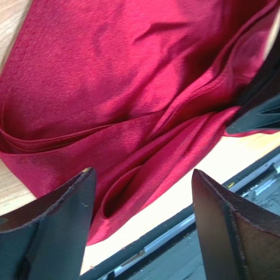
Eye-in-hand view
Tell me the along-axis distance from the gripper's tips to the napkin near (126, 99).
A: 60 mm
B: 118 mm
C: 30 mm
A
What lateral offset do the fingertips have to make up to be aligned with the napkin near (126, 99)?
13 mm to the left
